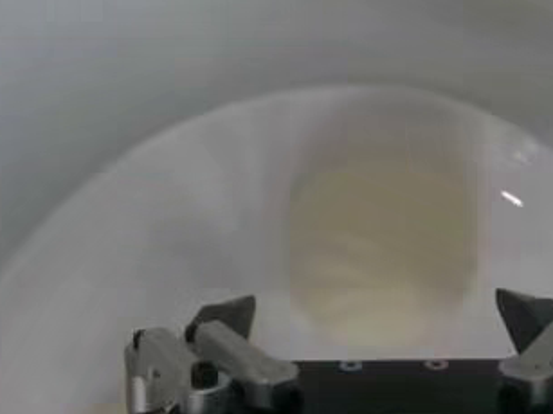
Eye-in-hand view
Of the two, point [265, 371] and point [514, 283], which is closest to the camera? -> point [265, 371]
Estimate the distance from the camera to point [487, 328]. -> 10.4 inches
Please report the distance between the lens and point [395, 404]. -> 6.0 inches
quick q: point [274, 260] under 4.3 inches from the cam? Answer yes or no. -> no
Checking: how far is point [272, 335] from my camera right now? -> 9.9 inches
What's the spatial distance between point [274, 260] and point [395, 404]? -> 4.2 inches
